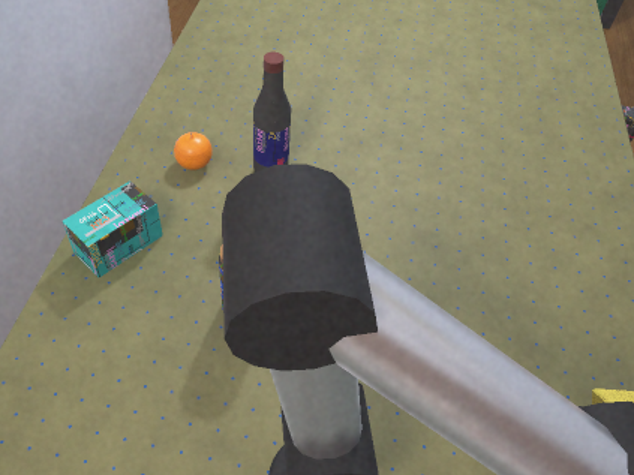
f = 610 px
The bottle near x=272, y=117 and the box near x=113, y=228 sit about 29.3 cm from each other.
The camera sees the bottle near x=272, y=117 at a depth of 93.4 cm.
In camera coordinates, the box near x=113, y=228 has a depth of 85.6 cm.
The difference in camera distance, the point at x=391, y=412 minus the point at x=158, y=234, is -14.5 cm.
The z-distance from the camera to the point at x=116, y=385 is 78.3 cm.
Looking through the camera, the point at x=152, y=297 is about 87.5 cm away.
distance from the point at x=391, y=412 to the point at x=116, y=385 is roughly 36.3 cm
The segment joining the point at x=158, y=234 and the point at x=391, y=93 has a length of 56.9 cm.
